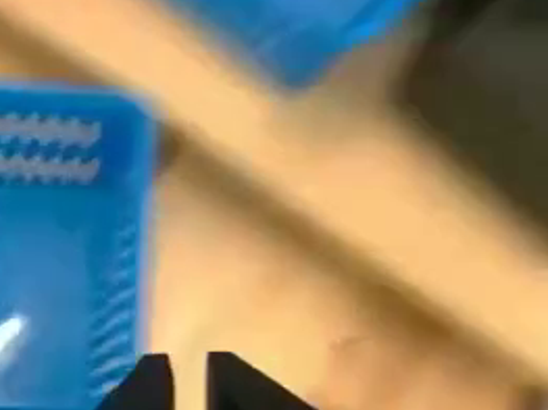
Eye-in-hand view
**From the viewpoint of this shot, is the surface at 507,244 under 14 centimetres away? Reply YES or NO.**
NO

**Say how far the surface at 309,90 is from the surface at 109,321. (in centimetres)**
10.8 centimetres

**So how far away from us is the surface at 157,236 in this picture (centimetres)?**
26.4 centimetres

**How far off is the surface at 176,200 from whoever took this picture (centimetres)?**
27.1 centimetres

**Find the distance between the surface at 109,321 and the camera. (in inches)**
9.0 inches

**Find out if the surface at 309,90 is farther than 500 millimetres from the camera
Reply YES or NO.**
NO

